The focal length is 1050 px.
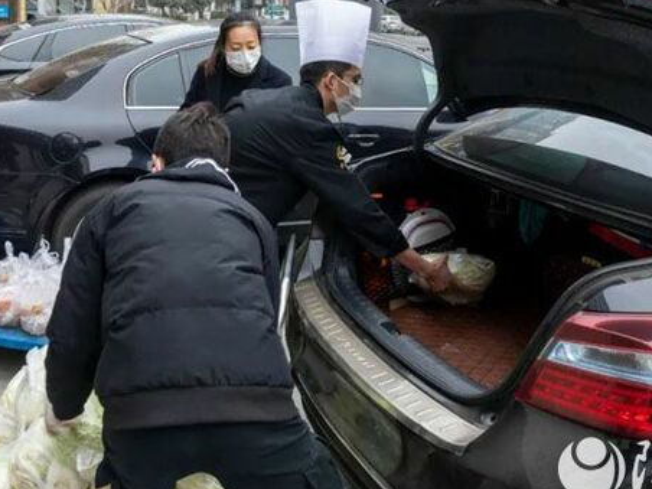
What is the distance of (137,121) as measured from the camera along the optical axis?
5598 millimetres

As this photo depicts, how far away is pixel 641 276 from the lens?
7.13ft

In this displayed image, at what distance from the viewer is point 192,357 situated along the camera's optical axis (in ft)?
7.45

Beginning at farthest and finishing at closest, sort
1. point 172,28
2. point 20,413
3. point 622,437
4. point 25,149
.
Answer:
point 172,28, point 25,149, point 20,413, point 622,437

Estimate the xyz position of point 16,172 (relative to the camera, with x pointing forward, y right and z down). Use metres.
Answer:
(5.44, -1.61, -0.38)

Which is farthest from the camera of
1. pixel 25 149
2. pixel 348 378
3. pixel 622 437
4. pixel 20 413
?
pixel 25 149

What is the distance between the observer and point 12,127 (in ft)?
17.9

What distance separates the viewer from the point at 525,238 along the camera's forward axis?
3719mm

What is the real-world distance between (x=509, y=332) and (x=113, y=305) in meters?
1.73

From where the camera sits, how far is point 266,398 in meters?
2.32

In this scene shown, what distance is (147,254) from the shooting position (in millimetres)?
2308

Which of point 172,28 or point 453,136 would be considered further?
point 172,28

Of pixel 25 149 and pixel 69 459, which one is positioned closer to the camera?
pixel 69 459

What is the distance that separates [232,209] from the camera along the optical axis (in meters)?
2.44

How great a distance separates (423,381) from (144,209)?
81cm

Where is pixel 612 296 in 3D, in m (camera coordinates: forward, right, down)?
(2.13, 0.58, 0.10)

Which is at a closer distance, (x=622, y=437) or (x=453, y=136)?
(x=622, y=437)

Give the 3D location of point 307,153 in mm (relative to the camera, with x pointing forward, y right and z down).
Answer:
(3404, -59, -296)

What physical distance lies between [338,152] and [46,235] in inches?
103

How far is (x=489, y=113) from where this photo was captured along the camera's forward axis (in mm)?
3851

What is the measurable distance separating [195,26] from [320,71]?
3.10 m

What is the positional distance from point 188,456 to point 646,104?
1508mm

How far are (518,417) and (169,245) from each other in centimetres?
83
